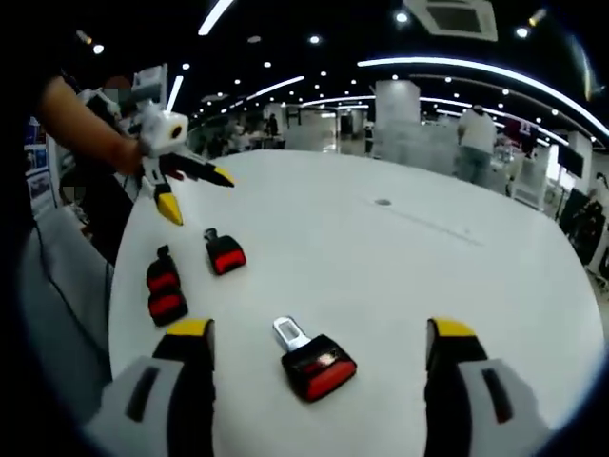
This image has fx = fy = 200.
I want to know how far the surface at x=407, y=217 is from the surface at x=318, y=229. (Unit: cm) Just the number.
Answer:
21.0
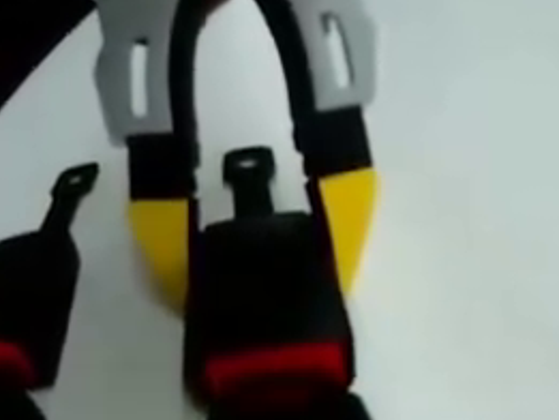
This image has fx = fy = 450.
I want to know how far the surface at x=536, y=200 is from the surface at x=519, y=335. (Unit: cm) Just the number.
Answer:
9.5
